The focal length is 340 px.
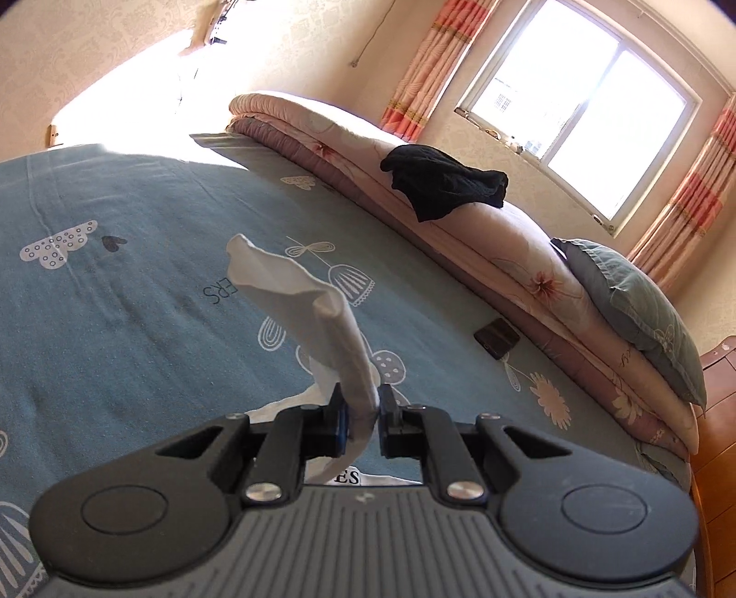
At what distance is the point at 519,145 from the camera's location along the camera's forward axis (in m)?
1.994

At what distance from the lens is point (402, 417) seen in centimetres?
10.3

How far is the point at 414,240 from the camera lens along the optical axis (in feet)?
2.767

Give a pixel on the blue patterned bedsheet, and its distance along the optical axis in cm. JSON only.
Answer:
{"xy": [138, 285], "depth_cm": 35.7}

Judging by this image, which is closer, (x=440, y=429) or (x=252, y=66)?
(x=440, y=429)

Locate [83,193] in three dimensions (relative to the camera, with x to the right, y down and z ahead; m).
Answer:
(-0.461, -0.191, 0.397)

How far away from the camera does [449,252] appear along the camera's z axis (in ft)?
2.690

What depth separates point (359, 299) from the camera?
1.851ft

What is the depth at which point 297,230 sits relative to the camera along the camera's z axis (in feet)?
2.060

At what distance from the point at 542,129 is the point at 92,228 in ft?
8.331

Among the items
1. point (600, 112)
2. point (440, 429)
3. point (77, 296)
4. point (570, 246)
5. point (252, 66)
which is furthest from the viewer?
point (600, 112)

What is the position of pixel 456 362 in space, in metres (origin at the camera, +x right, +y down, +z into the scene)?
(0.161, 0.091, 0.580)

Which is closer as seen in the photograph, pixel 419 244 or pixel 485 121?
pixel 419 244

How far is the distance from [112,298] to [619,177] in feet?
8.907

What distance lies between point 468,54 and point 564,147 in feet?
3.044

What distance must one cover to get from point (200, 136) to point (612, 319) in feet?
3.902

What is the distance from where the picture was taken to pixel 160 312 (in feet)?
1.153

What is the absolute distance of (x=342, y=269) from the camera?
60.7 cm
